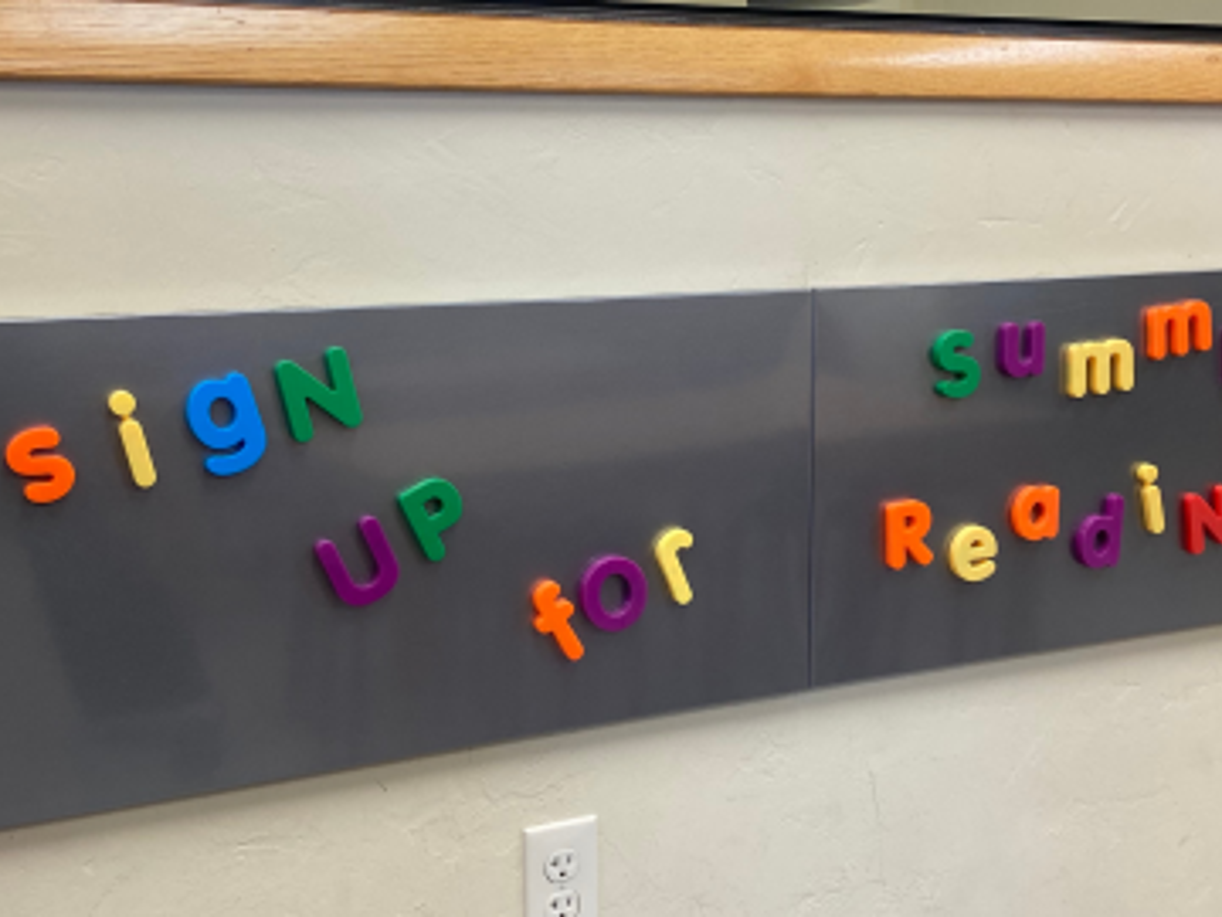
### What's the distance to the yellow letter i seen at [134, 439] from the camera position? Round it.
Depth: 1.9 m.

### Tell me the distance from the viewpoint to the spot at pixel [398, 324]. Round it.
The spot at pixel [398, 324] sits about 2.0 m away.

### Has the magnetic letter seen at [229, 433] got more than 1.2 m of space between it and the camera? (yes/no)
yes

